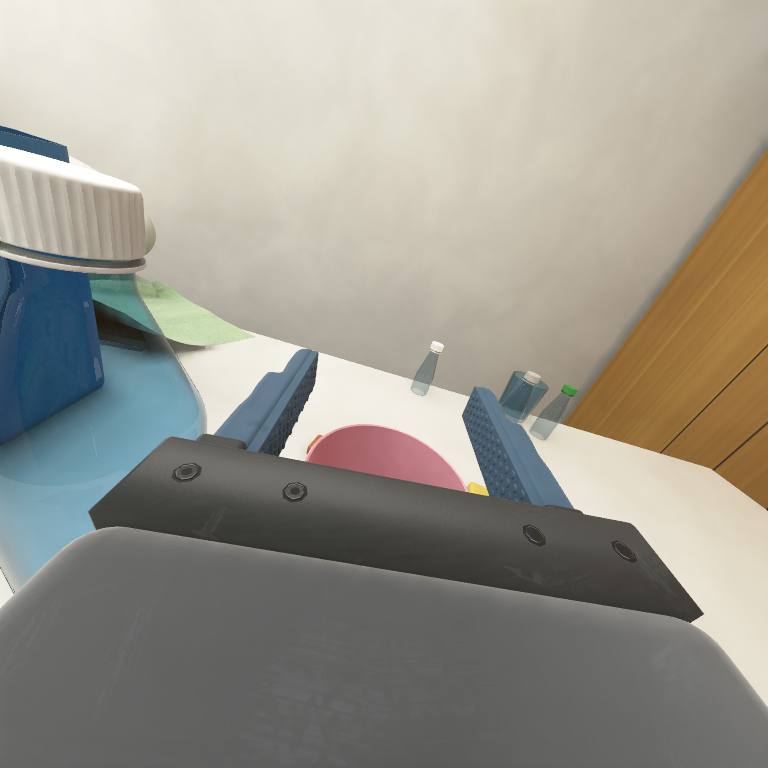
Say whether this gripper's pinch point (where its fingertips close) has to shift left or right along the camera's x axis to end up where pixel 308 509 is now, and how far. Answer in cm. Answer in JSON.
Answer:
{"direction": "left", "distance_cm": 1.9}

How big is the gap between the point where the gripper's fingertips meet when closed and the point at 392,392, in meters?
0.412

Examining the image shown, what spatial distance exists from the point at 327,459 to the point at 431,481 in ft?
0.271

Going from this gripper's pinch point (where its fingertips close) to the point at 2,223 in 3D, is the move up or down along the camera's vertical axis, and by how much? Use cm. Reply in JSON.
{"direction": "up", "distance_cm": 3.7}

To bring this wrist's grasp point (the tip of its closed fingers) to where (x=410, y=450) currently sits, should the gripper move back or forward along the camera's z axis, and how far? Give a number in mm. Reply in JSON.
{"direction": "forward", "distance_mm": 81}

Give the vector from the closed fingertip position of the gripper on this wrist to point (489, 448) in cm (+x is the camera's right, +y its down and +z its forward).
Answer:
(3.9, 2.6, -3.2)

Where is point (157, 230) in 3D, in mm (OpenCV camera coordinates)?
(-920, -623, 1173)

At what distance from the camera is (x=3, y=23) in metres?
0.911

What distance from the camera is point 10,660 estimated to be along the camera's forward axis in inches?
1.21

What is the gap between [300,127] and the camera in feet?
3.325

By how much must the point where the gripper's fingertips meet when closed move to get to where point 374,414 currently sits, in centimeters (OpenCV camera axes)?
(-2.1, 5.0, 32.6)

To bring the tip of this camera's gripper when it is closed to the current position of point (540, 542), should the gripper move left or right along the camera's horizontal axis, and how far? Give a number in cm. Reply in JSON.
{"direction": "right", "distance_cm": 2.7}

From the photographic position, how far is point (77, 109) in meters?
1.004

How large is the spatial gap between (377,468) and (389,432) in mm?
38

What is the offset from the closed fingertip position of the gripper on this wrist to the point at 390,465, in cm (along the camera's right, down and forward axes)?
(0.0, 6.8, 9.1)

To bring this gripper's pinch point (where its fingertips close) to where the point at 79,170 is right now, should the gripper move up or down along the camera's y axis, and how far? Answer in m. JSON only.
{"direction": "up", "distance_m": 0.057}

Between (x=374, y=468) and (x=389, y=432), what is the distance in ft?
0.128

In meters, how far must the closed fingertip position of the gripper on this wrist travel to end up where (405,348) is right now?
1.248

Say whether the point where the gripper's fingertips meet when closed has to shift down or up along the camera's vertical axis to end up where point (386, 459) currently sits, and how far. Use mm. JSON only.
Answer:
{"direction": "down", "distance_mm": 63}

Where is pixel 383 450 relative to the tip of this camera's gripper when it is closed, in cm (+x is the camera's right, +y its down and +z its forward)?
(-0.6, 5.4, 8.6)
